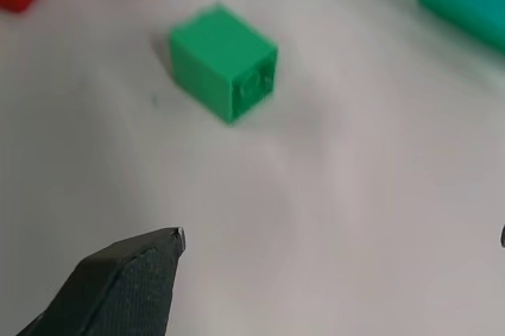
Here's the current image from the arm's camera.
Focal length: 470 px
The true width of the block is 2 in.
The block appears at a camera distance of 8 in.
